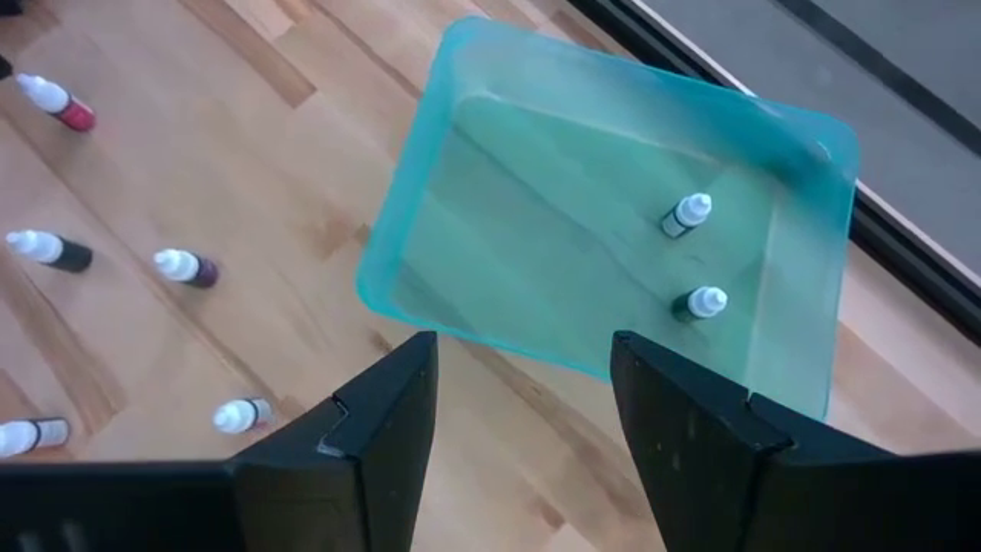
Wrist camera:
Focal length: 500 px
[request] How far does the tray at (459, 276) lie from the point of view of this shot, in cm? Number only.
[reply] 32.9
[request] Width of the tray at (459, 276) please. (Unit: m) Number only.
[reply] 0.256
